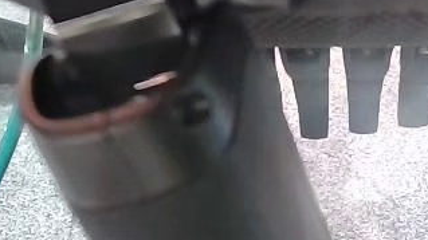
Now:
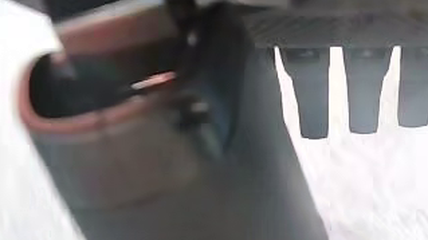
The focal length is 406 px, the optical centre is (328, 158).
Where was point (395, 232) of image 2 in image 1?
[416, 137]
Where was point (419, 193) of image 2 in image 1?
out of view
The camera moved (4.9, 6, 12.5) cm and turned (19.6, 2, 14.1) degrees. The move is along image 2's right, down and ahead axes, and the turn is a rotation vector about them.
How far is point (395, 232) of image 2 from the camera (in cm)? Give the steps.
Same point in image 1: (416, 137)
Lens distortion: small
Corrected for the turn = (416, 137) rotated by (-19.6, -2, -14.1) degrees = (413, 257)
Shift in y = 257 - 232 = 25 px
Pixels from centre = 257 - 158 = 99 px
Depth = (focal length * move down - pixels from centre * move ahead) / shift = (406 * 6 - 99 * 12.5) / 25 = (2436 - 1237.5) / 25 = 1198.5 / 25 = 47.9 cm
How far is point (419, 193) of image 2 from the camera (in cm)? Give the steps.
Same point in image 1: out of view, so can't triangulate
Estimated depth ≈ 51.1 cm
